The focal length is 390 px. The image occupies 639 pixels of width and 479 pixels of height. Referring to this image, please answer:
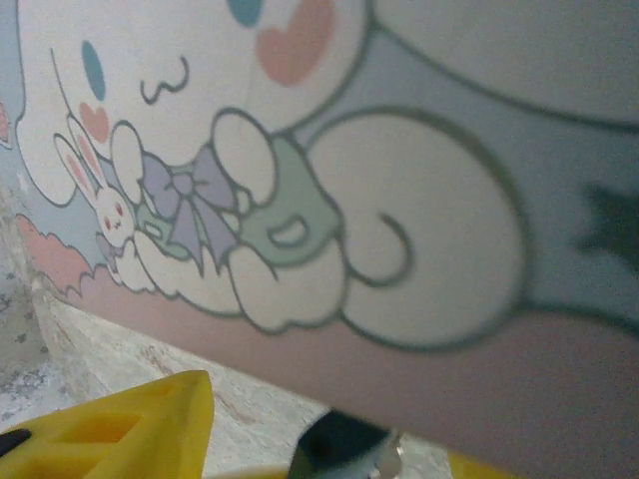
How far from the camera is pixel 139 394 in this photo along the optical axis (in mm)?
77

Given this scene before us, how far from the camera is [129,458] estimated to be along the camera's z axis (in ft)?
0.189

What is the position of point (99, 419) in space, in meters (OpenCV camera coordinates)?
(-0.041, 0.033, 0.071)

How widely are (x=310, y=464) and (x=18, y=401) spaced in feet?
2.039

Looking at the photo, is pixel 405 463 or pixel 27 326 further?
pixel 27 326

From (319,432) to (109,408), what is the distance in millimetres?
40

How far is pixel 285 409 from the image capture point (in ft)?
0.619

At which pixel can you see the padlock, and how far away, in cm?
(337, 445), 7.7 cm

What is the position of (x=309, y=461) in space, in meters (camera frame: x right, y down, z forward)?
(-0.002, 0.044, 0.077)

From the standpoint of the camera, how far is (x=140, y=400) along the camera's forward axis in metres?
0.075

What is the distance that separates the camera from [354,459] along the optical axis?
3.05 inches

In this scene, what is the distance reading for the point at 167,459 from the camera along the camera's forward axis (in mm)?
69

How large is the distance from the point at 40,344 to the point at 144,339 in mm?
394

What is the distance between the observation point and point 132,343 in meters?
0.296

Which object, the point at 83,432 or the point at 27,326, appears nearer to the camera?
the point at 83,432

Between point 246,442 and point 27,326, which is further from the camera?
point 27,326

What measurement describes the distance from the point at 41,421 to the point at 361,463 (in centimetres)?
6.1

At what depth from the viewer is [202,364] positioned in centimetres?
23.2
